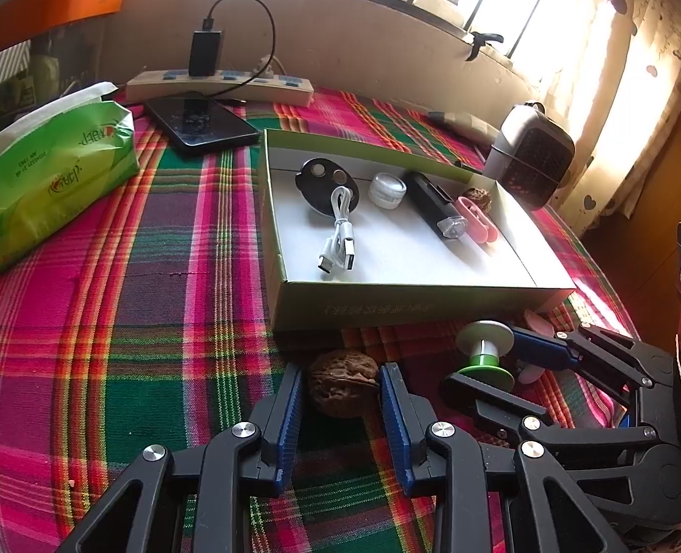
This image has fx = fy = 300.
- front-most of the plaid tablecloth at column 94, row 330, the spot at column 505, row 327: plaid tablecloth at column 94, row 330
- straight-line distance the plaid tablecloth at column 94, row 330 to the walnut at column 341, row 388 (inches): 4.7
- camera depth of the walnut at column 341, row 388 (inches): 4.3
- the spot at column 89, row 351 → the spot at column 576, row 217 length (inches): 44.7
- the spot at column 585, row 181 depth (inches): 27.1
